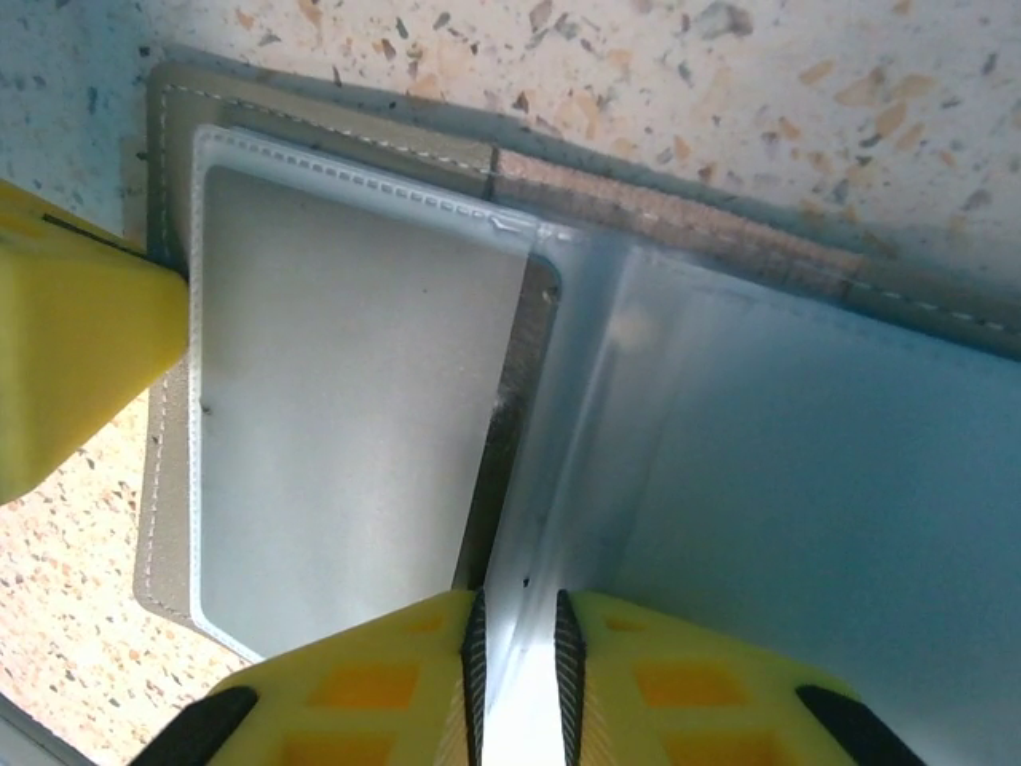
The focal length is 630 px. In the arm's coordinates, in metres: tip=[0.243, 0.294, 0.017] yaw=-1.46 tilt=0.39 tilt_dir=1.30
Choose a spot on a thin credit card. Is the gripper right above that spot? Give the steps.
Thin credit card: pixel (359, 383)
Spot straight below the gripper: (524, 618)
Error right in the image ≈ -0.025 m
Error up in the image ≈ 0.035 m
Image right, in the arm's axes = (cos(yaw), sin(yaw)) = (cos(-1.46), sin(-1.46)) = (0.111, -0.994)
Image up, in the arm's axes = (-sin(yaw), cos(yaw)) = (0.994, 0.111)
Move = error right · image right + error up · image up = -0.025 · (0.111, -0.994) + 0.035 · (0.994, 0.111) = (0.032, 0.029) m
New position = tip + move = (0.243, 0.294) + (0.032, 0.029) = (0.275, 0.323) m
Distance to move = √(0.032² + 0.029²) = 0.043 m
Lined up (within 0.02 m)? 0.043 ≥ 0.02, so no
